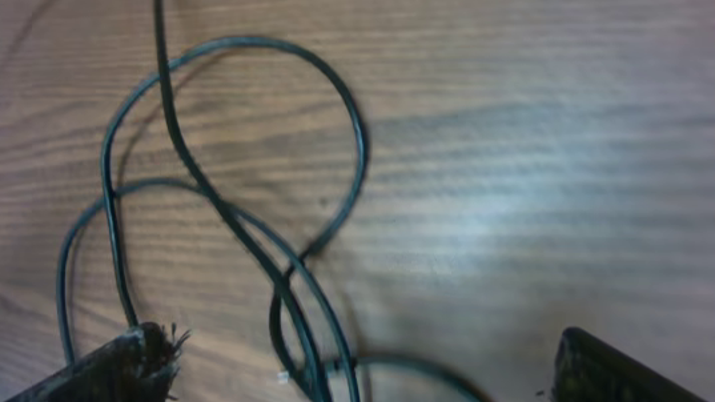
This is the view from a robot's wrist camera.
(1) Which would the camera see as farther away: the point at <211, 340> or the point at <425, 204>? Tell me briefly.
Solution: The point at <211, 340>, by depth.
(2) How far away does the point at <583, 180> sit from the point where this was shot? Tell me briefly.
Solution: It's about 17 centimetres away.
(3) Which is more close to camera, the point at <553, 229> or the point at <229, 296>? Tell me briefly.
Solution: That's the point at <553, 229>.
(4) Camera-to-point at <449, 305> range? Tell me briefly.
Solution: Roughly 18 centimetres.
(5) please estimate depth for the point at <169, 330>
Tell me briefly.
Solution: Looks like 23 centimetres.
